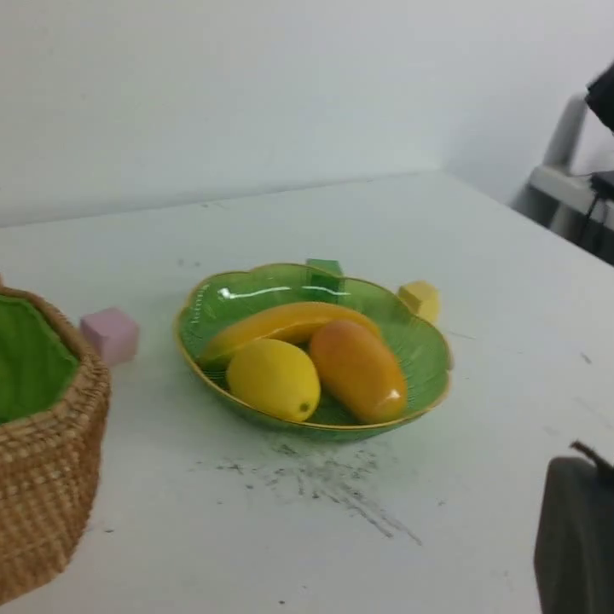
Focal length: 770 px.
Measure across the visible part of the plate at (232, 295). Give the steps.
Actual size ≈ 24.2 cm
Edges: (175, 318), (448, 386)
Size in pixels = √((448 - 175)² + (386 - 318)²) = 281 px
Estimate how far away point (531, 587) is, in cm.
54.3
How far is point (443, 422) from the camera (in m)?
0.68
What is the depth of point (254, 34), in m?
0.88
